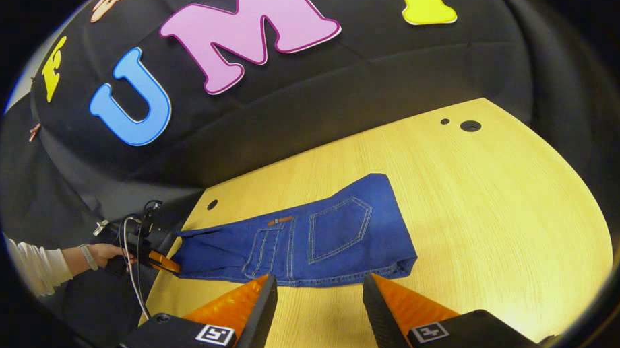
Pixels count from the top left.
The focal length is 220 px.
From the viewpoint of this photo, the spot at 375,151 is 20.7 in away.
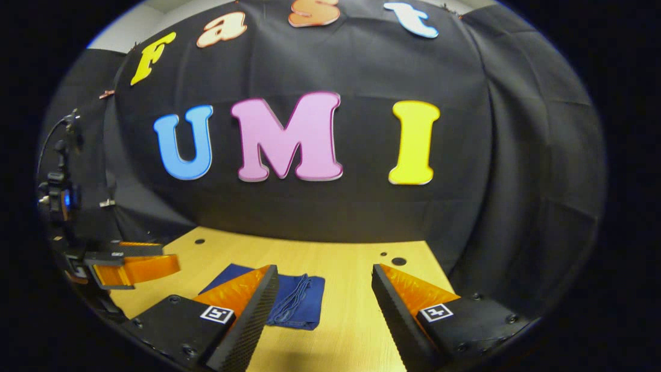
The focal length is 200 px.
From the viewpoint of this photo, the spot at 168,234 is 30.0 in away.
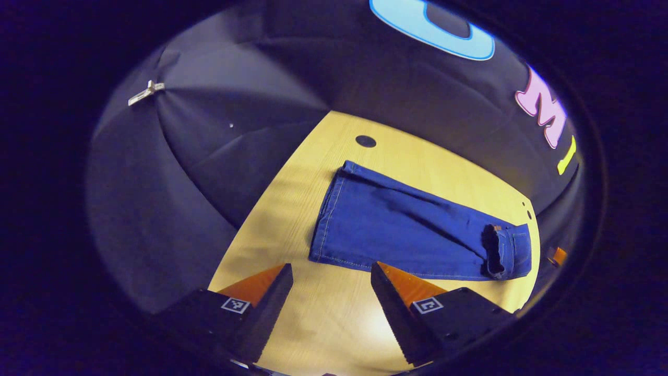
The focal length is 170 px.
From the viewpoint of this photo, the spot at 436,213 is 10.8 in away.
